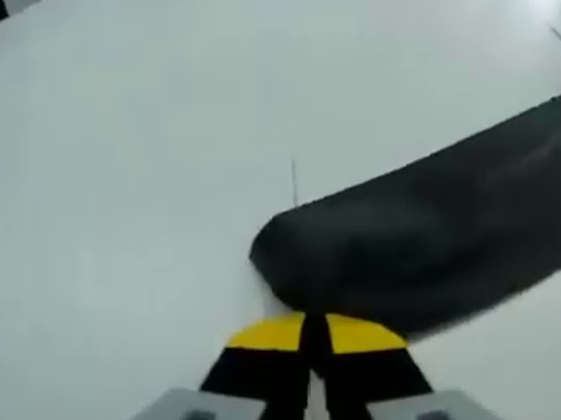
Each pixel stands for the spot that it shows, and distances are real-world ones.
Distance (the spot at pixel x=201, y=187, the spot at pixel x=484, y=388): 20 cm
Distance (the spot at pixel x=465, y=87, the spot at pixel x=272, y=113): 18 cm
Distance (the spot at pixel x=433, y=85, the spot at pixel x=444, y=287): 19 cm
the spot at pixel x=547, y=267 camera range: 14 cm
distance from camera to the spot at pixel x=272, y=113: 24 cm
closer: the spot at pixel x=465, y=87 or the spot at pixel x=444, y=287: The spot at pixel x=444, y=287
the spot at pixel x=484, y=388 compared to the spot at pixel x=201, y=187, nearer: The spot at pixel x=484, y=388
